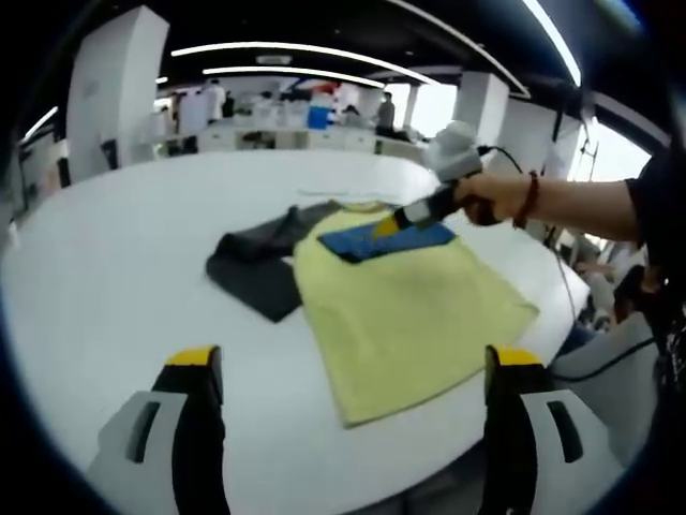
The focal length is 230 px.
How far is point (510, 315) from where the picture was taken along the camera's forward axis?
0.957ft

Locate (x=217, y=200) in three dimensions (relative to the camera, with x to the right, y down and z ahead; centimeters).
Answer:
(-31.4, -12.2, 45.7)

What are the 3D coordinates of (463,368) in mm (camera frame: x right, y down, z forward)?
(128, 132, 213)

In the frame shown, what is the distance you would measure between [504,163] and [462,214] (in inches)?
175.96

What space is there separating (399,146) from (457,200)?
316.1 cm

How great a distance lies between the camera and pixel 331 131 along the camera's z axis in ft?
7.23

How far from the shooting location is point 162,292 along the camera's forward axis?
0.22m

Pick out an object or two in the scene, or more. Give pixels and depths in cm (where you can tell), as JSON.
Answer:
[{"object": "round white table", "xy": [118, 268]}, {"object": "dark grey sleeve", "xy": [257, 268], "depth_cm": 29.2}, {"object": "blue chest band", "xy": [391, 241]}, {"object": "yellow T-shirt", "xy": [413, 317], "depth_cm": 27.2}, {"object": "cable", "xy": [558, 258]}]

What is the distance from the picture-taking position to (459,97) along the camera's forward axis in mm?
3436

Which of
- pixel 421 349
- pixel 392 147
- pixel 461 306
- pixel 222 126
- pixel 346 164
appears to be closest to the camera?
pixel 421 349

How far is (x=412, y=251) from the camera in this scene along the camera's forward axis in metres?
0.40

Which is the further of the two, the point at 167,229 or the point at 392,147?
the point at 392,147

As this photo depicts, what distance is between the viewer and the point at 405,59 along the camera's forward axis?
3.80 metres

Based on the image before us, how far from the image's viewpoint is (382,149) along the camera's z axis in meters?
3.39

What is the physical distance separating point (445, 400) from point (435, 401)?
11mm

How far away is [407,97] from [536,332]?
6513 mm

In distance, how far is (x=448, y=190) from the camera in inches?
10.75

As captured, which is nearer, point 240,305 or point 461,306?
point 240,305
